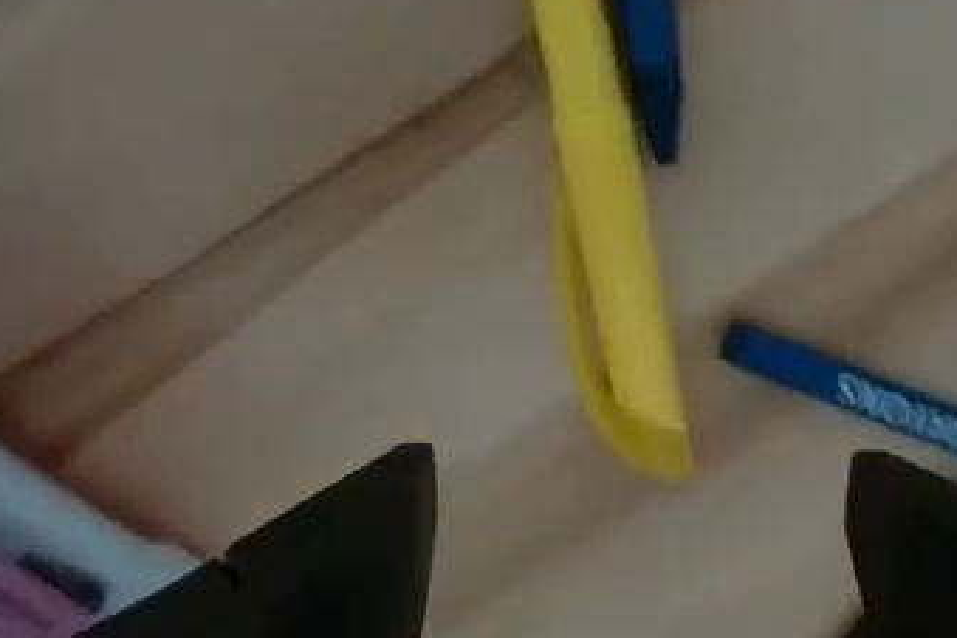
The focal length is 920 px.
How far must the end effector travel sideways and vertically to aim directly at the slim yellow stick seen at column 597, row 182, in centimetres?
In the wrist camera view, aligning the jaws with the slim yellow stick seen at column 597, row 182 takes a move of 0.7 centimetres to the left and 3.2 centimetres up.
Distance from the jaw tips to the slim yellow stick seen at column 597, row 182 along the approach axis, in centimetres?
The fingertips would come level with the slim yellow stick seen at column 597, row 182 after a forward move of 3.7 centimetres.
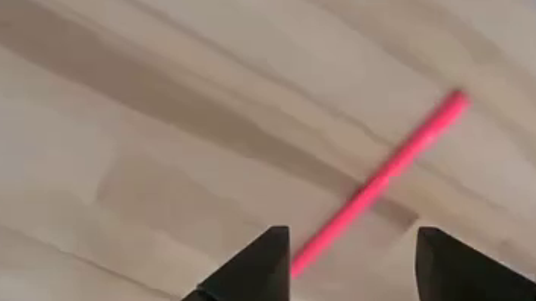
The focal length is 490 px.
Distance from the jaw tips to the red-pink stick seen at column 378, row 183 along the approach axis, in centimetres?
The fingertips would come level with the red-pink stick seen at column 378, row 183 after a forward move of 13.3 centimetres.
